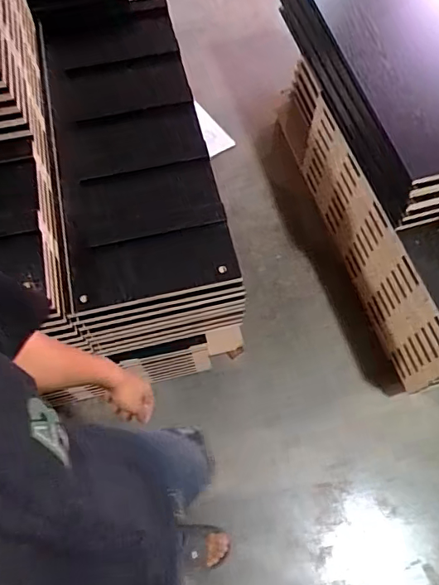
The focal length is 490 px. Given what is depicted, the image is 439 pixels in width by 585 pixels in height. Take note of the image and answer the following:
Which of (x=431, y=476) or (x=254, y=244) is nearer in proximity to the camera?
(x=431, y=476)

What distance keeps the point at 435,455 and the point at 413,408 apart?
142 millimetres

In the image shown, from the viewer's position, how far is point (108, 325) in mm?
1035

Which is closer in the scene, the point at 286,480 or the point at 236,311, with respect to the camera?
the point at 236,311

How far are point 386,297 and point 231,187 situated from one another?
29.69 inches

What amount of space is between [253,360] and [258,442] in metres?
0.249

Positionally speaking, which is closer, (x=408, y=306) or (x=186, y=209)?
(x=186, y=209)

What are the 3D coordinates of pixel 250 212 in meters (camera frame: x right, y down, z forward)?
(0.115, -0.295, 1.823)

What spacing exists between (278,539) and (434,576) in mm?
417

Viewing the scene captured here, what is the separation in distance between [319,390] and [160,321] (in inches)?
25.50

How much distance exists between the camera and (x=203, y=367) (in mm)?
1380

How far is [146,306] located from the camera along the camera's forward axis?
1002 mm

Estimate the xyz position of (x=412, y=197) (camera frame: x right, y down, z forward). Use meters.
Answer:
(0.448, -0.220, 1.143)

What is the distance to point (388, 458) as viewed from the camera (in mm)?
1382

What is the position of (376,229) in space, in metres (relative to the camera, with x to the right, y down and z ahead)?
(0.430, -0.173, 1.346)

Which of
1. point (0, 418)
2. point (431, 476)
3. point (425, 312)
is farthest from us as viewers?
point (431, 476)

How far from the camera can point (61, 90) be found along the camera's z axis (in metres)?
1.208

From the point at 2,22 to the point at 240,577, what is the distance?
140.1 cm

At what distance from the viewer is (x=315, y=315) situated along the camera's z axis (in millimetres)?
1610

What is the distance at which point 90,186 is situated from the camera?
1.073m

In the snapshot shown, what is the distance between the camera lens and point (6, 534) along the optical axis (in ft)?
0.863

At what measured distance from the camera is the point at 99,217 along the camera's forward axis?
1.024 m

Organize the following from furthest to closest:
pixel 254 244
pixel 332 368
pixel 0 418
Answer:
pixel 254 244
pixel 332 368
pixel 0 418
